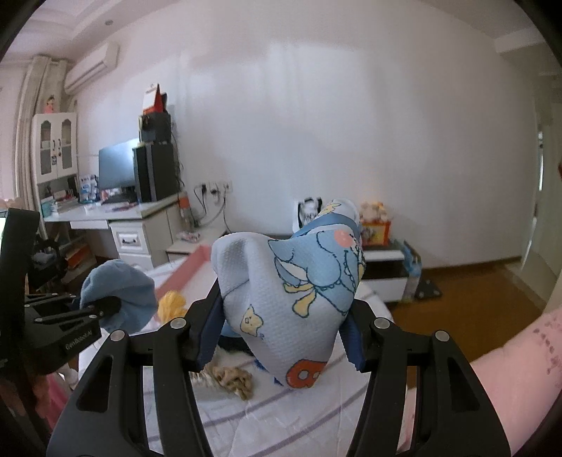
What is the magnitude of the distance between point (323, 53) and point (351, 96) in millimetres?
409

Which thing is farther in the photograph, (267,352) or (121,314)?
(121,314)

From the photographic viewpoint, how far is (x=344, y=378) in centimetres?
23.1

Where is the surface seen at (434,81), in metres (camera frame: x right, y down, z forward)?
(1.298, -1.222, 1.126)

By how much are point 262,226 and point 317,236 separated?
160.3 cm

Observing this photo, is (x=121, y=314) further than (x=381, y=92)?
No

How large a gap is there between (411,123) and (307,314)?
70.98 inches

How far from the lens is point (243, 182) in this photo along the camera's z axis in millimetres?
1598

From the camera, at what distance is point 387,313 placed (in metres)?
0.357

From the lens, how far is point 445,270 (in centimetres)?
166.3

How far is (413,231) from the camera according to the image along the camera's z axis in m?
1.580

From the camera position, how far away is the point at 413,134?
1.325 m

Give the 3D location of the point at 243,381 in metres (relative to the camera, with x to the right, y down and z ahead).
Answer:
(-0.046, 0.202, 0.230)

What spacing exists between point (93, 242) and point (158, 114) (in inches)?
75.92

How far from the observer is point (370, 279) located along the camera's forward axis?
1.272m

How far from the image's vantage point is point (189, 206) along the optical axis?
1641 millimetres

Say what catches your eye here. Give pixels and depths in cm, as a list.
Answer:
- pale blue cartoon-print pouch (292, 295): 8.5 cm

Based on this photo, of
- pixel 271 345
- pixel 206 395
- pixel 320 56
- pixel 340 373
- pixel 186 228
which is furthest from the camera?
pixel 186 228
